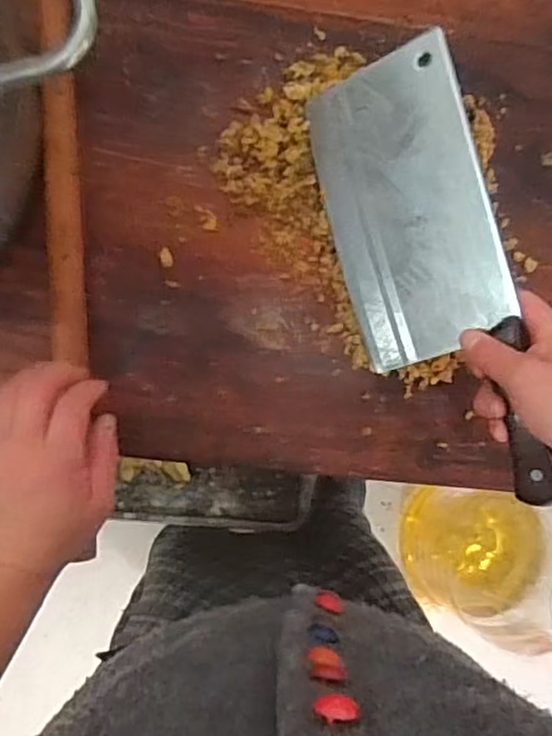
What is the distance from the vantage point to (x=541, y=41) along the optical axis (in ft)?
1.824

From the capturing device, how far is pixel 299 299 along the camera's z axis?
20.21 inches

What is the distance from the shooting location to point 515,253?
0.534 meters

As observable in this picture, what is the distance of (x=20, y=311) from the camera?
49.7cm

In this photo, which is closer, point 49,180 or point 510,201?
point 49,180

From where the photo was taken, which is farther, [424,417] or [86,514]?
[424,417]

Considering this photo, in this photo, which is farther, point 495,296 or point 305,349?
point 305,349

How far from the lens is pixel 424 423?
51.8cm

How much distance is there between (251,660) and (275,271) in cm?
32.5

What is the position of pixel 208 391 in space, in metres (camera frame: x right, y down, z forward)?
(-0.052, 0.018, 0.495)

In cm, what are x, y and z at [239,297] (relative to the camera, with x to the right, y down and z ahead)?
(-2.9, -5.6, 50.8)

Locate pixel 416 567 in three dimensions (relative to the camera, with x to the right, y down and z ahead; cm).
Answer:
(25.5, 36.2, 117.1)

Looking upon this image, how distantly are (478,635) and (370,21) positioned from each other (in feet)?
2.905

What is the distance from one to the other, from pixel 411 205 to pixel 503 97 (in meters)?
0.167

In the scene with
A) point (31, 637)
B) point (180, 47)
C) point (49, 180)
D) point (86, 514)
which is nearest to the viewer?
point (86, 514)

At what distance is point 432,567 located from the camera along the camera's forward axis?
1.169 meters

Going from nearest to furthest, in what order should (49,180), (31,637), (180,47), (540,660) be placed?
1. (49,180)
2. (180,47)
3. (540,660)
4. (31,637)

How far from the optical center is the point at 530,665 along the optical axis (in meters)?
0.916

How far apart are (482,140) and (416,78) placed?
11.7cm

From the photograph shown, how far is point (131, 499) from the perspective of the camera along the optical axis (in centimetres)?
98.9

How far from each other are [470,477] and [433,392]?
2.91 inches

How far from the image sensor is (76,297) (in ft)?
1.576

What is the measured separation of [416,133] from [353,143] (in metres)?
0.049
